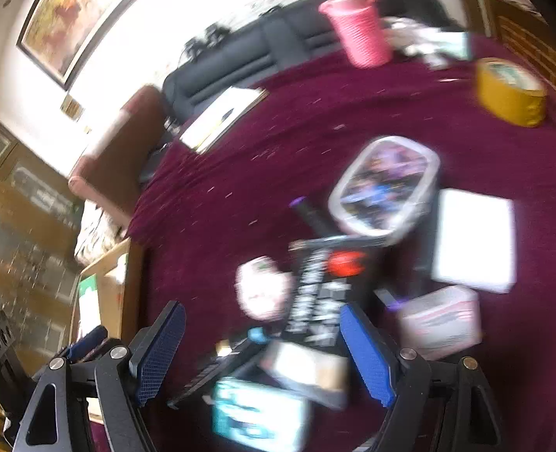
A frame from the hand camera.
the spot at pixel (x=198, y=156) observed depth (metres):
0.458
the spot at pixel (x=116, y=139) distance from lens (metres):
1.144
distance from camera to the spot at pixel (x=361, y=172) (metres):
0.200
